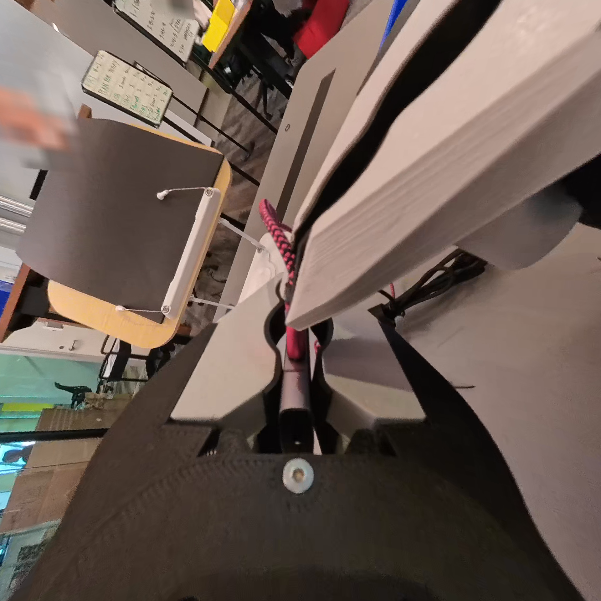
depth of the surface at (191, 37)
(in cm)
Maybe 133.7 cm.

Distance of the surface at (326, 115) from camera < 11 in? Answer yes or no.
no

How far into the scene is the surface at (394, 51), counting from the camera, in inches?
2.6 in.

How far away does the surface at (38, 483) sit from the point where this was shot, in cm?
The surface at (38, 483) sits about 227.5 cm away.

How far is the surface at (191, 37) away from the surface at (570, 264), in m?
It comes to 1.947 m.

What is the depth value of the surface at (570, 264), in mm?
The surface at (570, 264) sits about 199 mm away.

